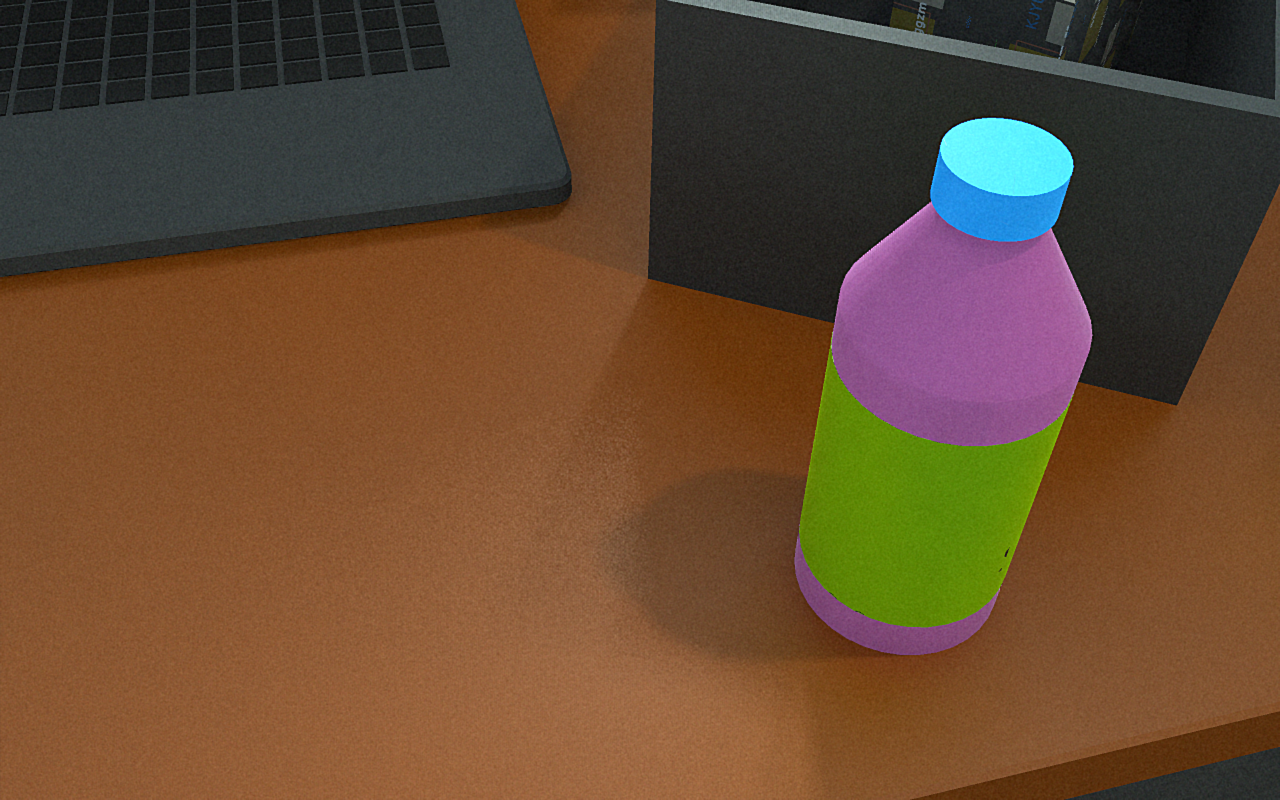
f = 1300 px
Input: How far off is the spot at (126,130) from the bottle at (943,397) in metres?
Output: 0.391 meters.
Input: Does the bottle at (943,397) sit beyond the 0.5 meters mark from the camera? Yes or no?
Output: No.
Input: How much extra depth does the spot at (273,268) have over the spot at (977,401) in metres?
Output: 0.197 meters.
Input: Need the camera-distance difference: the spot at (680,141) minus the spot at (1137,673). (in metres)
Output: 0.068 meters.
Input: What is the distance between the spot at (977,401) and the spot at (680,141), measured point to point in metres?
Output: 0.184 meters.
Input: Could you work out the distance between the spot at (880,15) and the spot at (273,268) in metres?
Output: 0.325 meters.
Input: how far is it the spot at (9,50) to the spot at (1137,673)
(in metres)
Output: 0.534 meters.
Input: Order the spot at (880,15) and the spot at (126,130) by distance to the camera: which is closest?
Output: The spot at (126,130).
